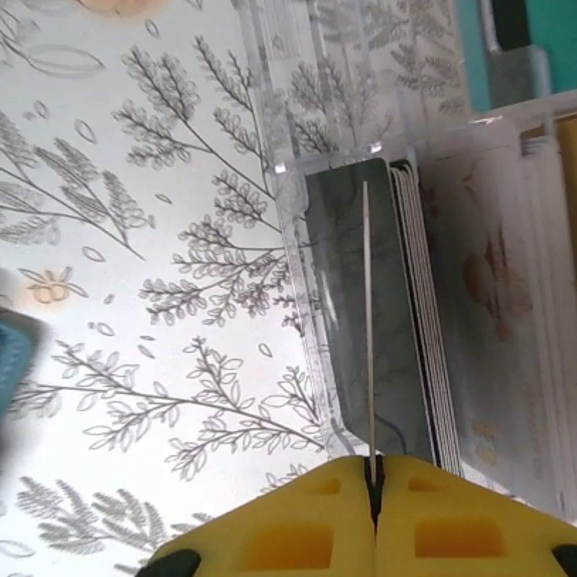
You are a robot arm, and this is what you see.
What's the left/right, up/down, in/out move that gets the jaws onto the rack located at column 321, row 47 (cm)?
Answer: left 1 centimetre, up 6 centimetres, forward 12 centimetres
